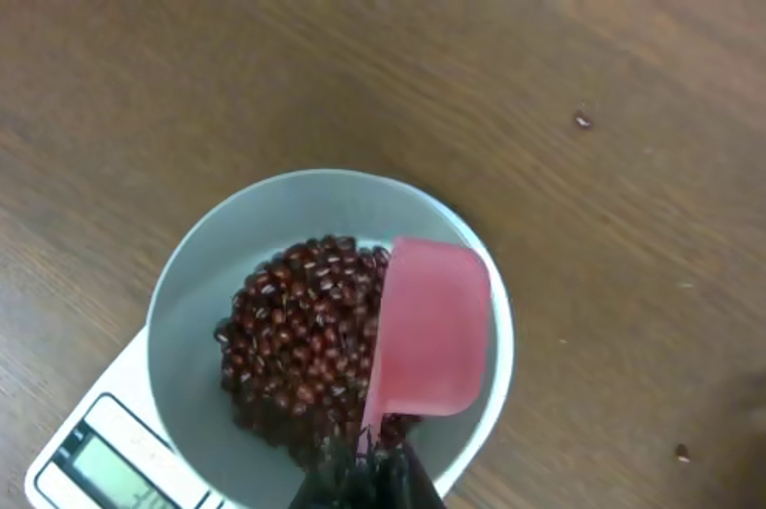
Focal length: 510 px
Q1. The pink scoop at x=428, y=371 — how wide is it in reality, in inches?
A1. 1.0

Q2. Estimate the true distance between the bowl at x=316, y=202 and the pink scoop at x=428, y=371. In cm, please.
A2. 10.1

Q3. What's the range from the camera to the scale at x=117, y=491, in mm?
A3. 223

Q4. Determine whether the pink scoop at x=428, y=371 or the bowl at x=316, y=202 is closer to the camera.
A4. pink scoop

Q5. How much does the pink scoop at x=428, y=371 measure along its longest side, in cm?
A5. 4.0

